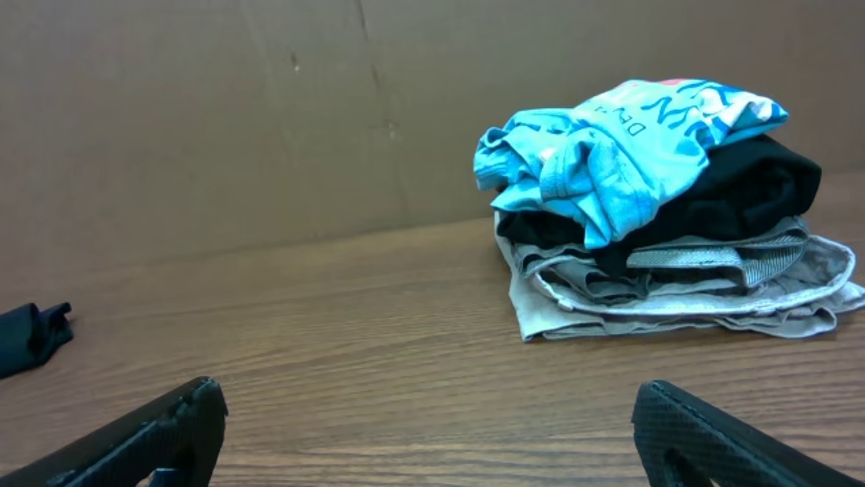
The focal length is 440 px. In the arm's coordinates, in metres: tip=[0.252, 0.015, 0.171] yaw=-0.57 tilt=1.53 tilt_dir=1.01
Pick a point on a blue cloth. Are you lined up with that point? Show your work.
Blue cloth: pixel (589, 163)
Where the gripper would land, going straight down: below the picture
Gap right in the picture ≈ 0.114 m
Gap up in the picture ≈ 0.251 m
Picture right, in the arm's axes = (cos(yaw), sin(yaw)) = (cos(-0.57), sin(-0.57)) = (0.842, -0.540)
Picture up, in the arm's axes = (-sin(yaw), cos(yaw)) = (0.540, 0.842)
Move = gap right × picture right + gap up × picture up = 0.114 × (0.842, -0.540) + 0.251 × (0.540, 0.842) = (0.232, 0.150) m
Goal = tip + move = (0.252, 0.015) + (0.232, 0.150) = (0.484, 0.165) m
Length of the move = √(0.232² + 0.150²) = 0.276 m
Lined up (within 0.02 m)? 0.276 ≥ 0.02, so no
